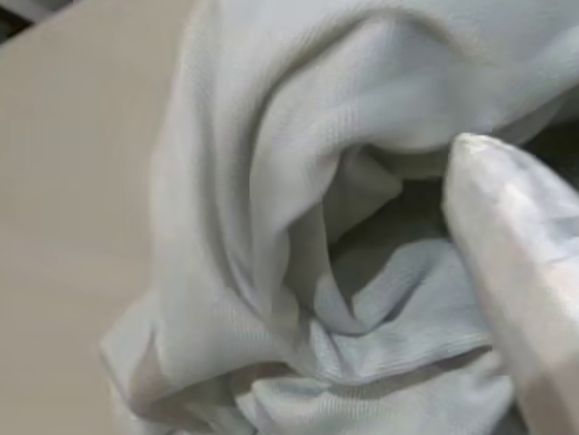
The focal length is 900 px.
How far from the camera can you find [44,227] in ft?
1.493

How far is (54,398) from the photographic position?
1.345ft

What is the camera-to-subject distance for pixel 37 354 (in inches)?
16.87

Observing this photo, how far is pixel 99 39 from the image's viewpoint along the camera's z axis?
0.477 m

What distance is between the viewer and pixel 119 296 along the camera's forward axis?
0.409 metres
